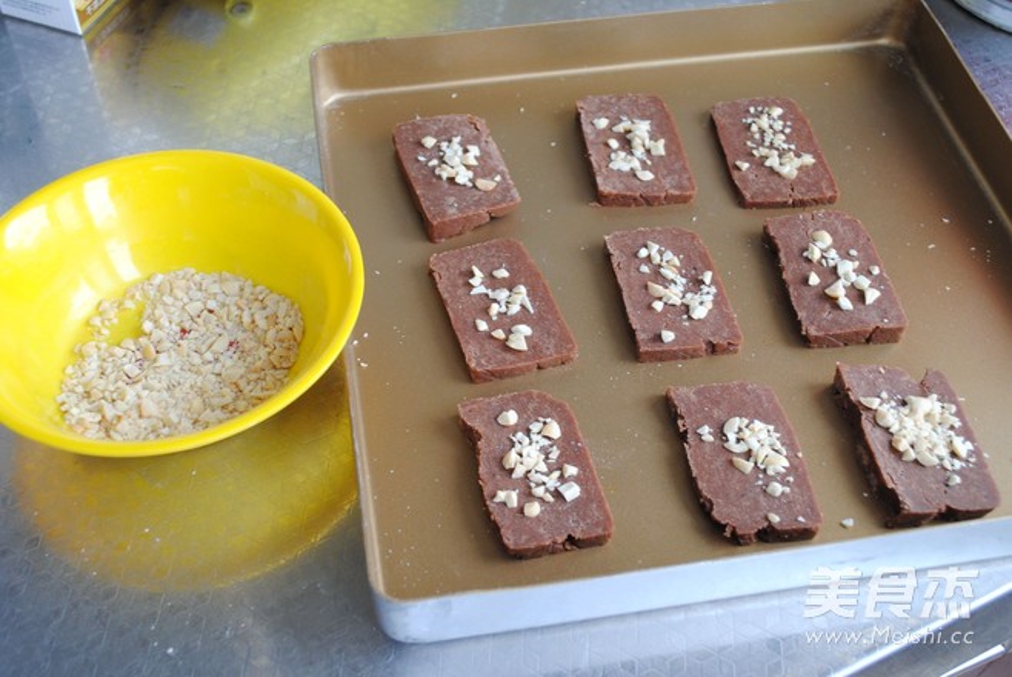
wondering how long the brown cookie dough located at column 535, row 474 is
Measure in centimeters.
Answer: 6.0 cm.
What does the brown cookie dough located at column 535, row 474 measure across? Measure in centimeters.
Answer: 4.1 cm.
